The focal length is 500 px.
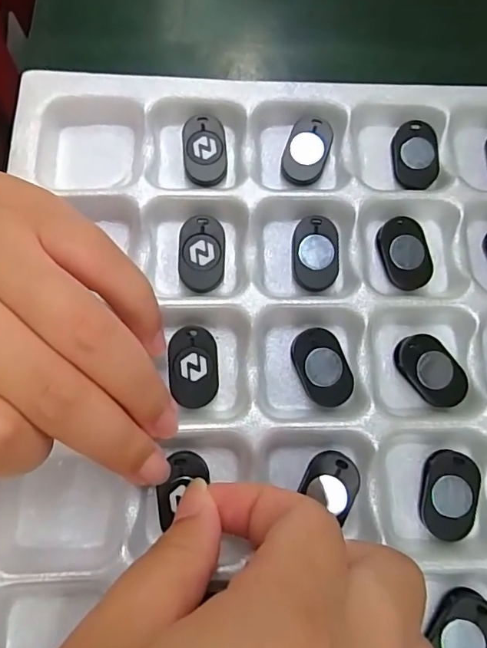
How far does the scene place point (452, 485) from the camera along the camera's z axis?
0.17 metres

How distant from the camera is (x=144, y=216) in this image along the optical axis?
19.3 cm

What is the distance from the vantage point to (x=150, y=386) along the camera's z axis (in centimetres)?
15.5

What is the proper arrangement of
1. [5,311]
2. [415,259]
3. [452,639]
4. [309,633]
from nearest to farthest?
[309,633] < [5,311] < [452,639] < [415,259]

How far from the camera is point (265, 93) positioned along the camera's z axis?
20.3 cm

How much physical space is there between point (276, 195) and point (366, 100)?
6.0 cm

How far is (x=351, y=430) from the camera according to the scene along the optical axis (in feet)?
0.57

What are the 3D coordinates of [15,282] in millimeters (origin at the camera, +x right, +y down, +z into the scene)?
(-62, -12, 137)

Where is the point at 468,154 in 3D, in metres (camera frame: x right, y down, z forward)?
(0.102, -0.077, 0.217)

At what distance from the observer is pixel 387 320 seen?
19.0cm

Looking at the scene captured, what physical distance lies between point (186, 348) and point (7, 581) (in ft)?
0.30

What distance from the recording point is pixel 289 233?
0.660ft

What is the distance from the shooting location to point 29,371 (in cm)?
13.3

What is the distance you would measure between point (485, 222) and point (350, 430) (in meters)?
0.10

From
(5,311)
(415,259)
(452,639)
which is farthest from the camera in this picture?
(415,259)

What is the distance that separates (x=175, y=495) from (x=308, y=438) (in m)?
0.05

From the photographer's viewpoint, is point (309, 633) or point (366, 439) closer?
point (309, 633)

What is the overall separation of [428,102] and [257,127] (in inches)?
2.89

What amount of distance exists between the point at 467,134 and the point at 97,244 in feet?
0.55

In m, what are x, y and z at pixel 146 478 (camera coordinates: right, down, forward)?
(-0.031, 0.050, 0.164)

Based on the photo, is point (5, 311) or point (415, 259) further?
point (415, 259)

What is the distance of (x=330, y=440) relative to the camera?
0.585 feet
